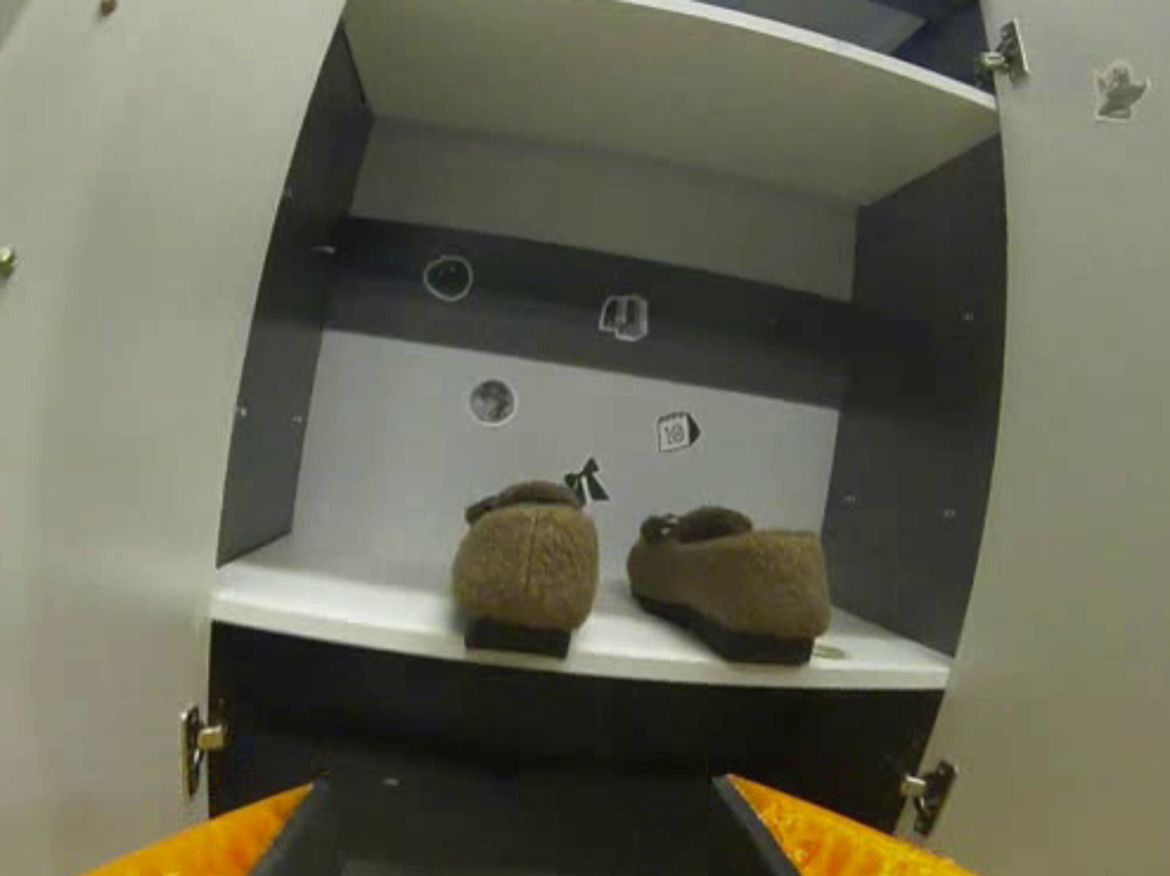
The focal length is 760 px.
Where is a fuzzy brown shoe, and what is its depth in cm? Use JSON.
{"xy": [529, 550], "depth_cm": 36.1}
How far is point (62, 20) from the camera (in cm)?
14.7
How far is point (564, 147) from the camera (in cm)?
66.3
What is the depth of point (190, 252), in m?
0.302
